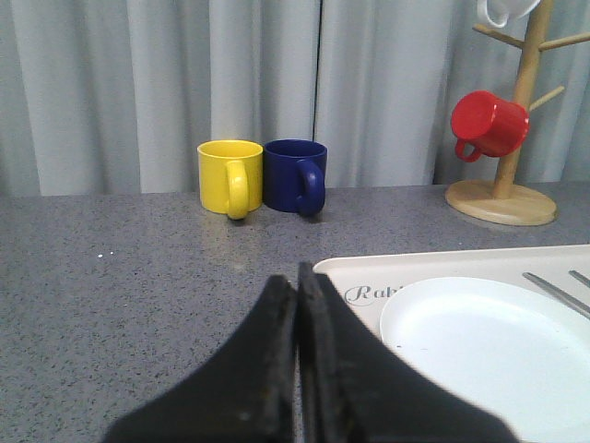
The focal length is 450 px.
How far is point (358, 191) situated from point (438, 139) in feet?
0.499

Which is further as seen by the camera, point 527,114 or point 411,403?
point 527,114

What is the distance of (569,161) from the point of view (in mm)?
789

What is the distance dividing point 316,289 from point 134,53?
1.895 ft

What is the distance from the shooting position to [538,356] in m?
0.368

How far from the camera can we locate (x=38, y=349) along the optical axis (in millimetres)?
361

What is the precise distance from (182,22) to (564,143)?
63.3 cm

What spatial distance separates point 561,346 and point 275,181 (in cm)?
37.4

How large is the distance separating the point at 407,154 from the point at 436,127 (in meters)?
0.059

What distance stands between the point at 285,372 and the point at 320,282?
0.112ft

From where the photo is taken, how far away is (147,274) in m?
0.465

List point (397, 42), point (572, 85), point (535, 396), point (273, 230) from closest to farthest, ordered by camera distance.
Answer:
point (535, 396), point (273, 230), point (397, 42), point (572, 85)

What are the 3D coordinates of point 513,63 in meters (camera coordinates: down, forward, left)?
(-0.207, 0.685, -0.328)

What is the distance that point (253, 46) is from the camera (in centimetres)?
64.2

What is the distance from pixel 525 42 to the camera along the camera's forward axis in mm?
582

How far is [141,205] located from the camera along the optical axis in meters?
0.630

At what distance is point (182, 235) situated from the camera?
0.548 m

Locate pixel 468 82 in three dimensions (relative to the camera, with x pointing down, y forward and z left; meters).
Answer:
(-0.183, 0.703, -0.267)

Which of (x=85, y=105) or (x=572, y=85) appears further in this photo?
(x=572, y=85)

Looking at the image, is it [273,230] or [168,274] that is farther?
[273,230]

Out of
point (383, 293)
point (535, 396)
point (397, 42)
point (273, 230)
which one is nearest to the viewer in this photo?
point (535, 396)

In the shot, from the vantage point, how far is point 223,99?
2.108 ft

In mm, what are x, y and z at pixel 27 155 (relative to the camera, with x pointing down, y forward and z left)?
(-65, 652, 384)
